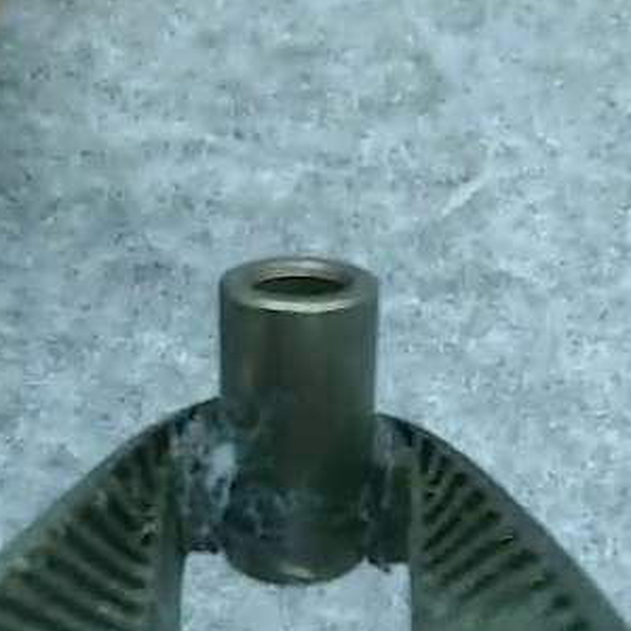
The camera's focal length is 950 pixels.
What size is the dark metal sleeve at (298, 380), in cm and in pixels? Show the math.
Actual size ≈ 3.7 cm
Edges: (298, 258), (298, 581)
Size in the image = 581 - 258 = 323 px
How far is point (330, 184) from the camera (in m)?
0.181
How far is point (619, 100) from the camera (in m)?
0.184
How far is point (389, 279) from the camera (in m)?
0.176
